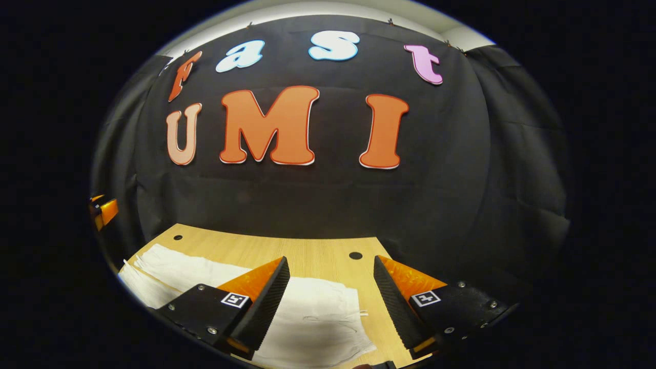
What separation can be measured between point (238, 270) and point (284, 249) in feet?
0.715

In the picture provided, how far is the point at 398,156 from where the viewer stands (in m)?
0.523

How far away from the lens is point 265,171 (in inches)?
20.30

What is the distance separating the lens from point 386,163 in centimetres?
53.2

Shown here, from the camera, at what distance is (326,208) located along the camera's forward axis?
59.1 cm

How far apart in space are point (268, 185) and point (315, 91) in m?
0.384

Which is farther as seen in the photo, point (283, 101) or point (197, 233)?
point (197, 233)

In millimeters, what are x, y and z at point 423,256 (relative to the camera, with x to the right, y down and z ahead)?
(498, 405, 688)

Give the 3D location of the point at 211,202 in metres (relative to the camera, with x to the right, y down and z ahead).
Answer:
(-0.477, 0.062, 0.541)

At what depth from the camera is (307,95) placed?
42.1 centimetres

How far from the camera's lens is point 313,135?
1.571ft

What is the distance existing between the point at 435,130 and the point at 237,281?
70.2 centimetres

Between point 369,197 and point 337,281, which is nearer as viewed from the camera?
point 337,281

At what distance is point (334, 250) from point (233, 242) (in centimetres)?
44.1

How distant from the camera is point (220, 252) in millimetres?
500

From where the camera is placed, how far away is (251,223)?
60.1 cm

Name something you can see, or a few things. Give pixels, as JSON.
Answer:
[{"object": "trousers", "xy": [318, 323]}]

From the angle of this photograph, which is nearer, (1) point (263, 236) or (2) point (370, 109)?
(2) point (370, 109)
